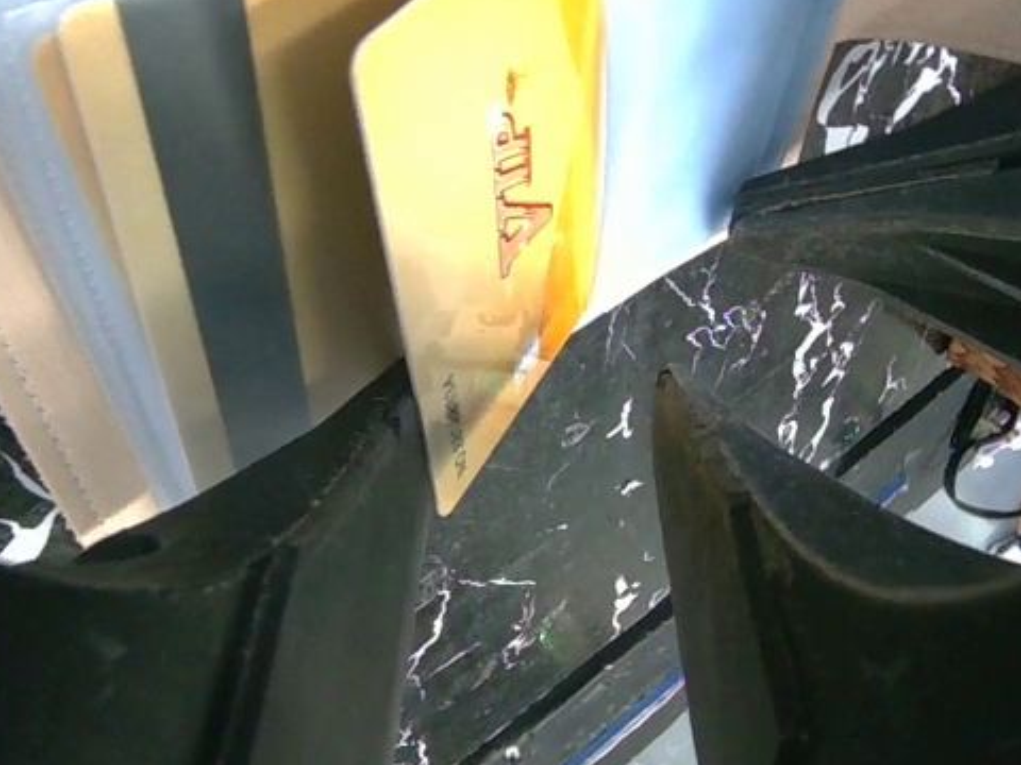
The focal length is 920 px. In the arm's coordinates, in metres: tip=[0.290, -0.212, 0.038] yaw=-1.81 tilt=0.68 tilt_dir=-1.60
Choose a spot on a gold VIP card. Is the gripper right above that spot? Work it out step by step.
Gold VIP card: pixel (479, 66)
Where the gripper would land: (527, 366)
Gap right in the image ~ -0.006 m
Gap up in the image ~ 0.057 m
Image right, in the arm's axes = (cos(yaw), sin(yaw)) = (cos(-1.81), sin(-1.81)) = (-0.237, -0.972)
Image up, in the arm's axes = (-sin(yaw), cos(yaw)) = (0.972, -0.237)
Move = gap right * image right + gap up * image up = -0.006 * (-0.237, -0.972) + 0.057 * (0.972, -0.237) = (0.057, -0.008) m
New position = tip + move = (0.290, -0.212) + (0.057, -0.008) = (0.347, -0.220) m
Length of the move = sqrt(0.057**2 + (-0.008)**2) = 0.058 m
Lined up (within 0.02 m)? 0.058 >= 0.02, so no
